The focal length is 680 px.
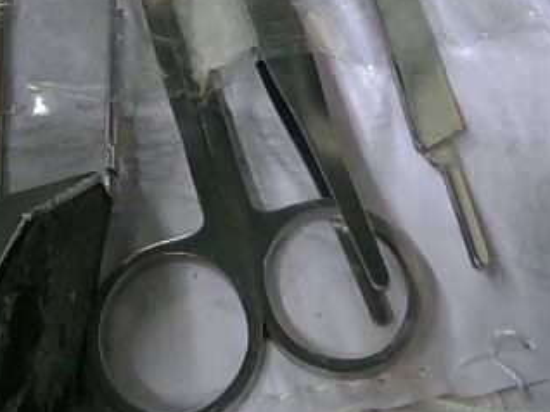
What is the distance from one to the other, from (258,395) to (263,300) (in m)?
0.013

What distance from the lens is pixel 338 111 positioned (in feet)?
0.373

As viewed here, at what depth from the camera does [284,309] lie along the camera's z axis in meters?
0.096

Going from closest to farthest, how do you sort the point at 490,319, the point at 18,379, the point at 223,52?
the point at 18,379 → the point at 490,319 → the point at 223,52

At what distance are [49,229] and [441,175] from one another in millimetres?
61

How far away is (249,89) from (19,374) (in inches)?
2.50

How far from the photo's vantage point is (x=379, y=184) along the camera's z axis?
10.7 centimetres

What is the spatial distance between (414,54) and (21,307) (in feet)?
0.263

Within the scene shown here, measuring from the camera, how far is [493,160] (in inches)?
4.26

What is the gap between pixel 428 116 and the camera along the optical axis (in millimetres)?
111

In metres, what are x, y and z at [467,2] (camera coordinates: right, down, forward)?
(0.037, -0.039, 0.127)

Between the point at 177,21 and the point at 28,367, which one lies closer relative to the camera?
the point at 28,367

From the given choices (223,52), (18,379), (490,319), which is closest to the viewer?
(18,379)

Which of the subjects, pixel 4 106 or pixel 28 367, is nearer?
pixel 28 367

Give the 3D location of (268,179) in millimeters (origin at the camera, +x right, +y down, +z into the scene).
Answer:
(-1, -4, 108)

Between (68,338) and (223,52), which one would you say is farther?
(223,52)

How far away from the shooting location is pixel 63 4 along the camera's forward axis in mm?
128

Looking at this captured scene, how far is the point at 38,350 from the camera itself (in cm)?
7.2

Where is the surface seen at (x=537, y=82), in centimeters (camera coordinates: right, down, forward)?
(4.5, -2.1, 11.5)

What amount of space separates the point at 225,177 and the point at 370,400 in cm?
4.0

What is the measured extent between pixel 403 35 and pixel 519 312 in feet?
0.178

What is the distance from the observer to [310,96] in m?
0.113

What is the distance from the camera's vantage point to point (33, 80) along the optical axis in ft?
0.379
